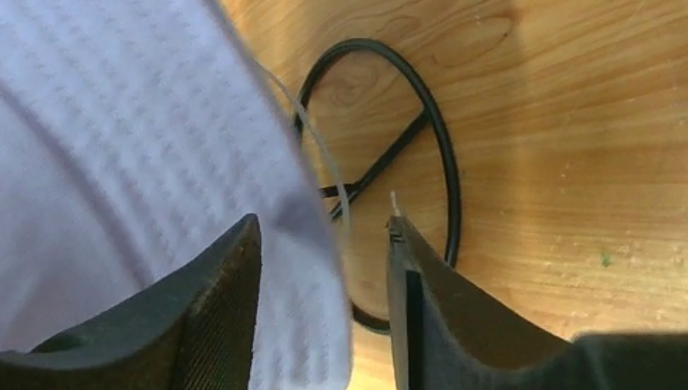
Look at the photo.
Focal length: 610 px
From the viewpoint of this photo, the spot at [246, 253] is 12.4cm away.
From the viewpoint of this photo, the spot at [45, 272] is 13.9cm away.
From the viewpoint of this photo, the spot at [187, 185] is 14.4cm away.
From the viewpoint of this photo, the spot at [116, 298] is 14.4cm away.
